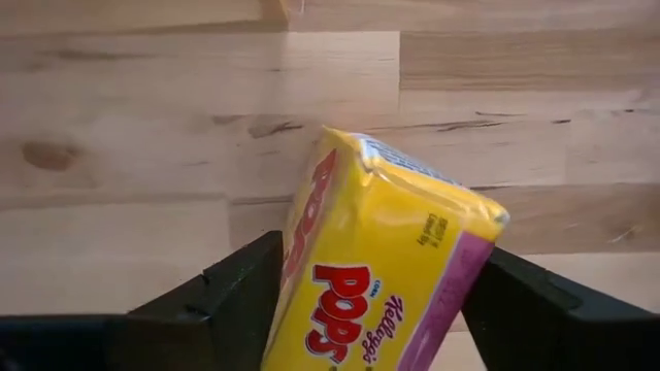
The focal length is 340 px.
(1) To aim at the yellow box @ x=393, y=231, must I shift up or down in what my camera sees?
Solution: Shift up, then it points at the yellow box @ x=393, y=231.
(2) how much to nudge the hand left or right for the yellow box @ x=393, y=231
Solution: Something like 0.3 cm to the right.
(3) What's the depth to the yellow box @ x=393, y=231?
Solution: Approximately 7.5 cm.
